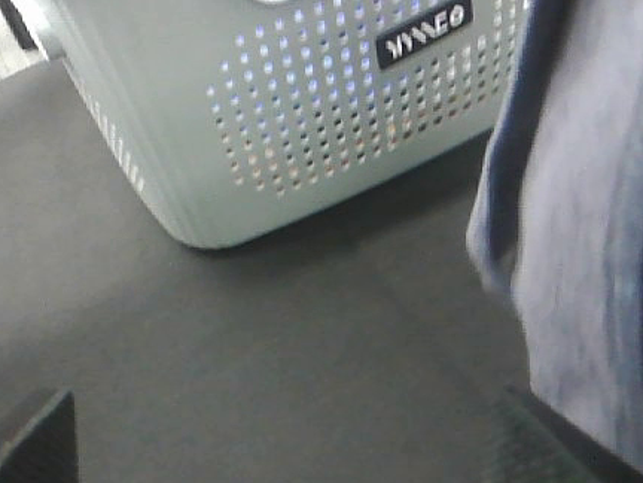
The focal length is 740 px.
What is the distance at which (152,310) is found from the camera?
0.43 meters

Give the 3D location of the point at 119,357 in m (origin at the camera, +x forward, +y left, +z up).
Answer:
(0.409, 0.112, -0.064)

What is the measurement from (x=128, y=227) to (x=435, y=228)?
7.73 inches

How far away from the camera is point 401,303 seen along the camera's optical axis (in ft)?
1.32

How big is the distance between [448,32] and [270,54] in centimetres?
10.4

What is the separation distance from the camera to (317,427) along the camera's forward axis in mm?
360

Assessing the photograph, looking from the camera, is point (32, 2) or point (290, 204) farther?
point (290, 204)

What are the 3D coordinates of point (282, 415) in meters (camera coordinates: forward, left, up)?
(0.367, 0.020, -0.086)

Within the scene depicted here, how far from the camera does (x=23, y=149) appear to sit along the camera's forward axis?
557 mm

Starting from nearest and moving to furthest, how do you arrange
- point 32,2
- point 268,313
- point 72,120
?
point 32,2, point 268,313, point 72,120

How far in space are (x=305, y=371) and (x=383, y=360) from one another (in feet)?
0.13

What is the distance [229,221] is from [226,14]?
13.0 centimetres

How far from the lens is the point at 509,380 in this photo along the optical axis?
1.183ft

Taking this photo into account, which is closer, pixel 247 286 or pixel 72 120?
pixel 247 286

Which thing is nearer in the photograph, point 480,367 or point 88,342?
point 480,367

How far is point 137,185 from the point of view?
1.476 feet

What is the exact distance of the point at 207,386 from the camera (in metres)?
0.39

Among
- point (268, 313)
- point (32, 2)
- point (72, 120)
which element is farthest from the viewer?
point (72, 120)

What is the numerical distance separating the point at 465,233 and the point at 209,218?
5.73 inches

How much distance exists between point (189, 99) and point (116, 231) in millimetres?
150

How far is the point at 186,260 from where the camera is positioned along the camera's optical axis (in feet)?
1.47

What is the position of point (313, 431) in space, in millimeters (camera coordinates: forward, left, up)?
(359, 4, -92)

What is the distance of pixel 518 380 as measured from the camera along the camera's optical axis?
1.180 feet
